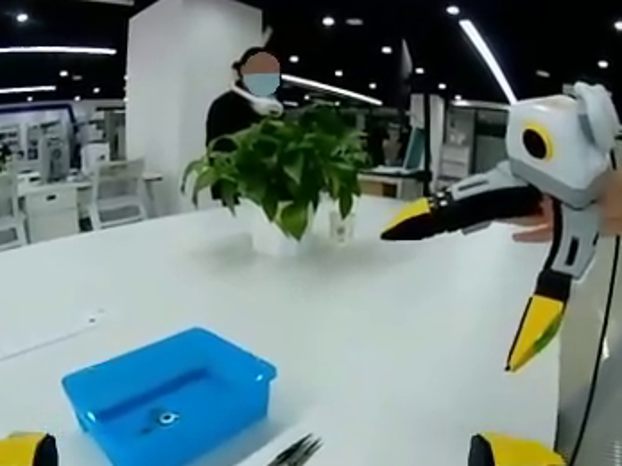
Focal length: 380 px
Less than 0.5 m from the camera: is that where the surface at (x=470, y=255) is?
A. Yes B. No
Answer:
B
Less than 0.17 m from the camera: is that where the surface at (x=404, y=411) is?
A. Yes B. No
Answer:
B
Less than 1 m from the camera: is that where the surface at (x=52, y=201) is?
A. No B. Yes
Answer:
A
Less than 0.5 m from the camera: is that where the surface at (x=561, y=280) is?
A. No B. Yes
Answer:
B
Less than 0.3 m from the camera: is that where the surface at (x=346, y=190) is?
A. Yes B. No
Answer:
B
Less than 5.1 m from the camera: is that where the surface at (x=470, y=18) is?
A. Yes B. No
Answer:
A
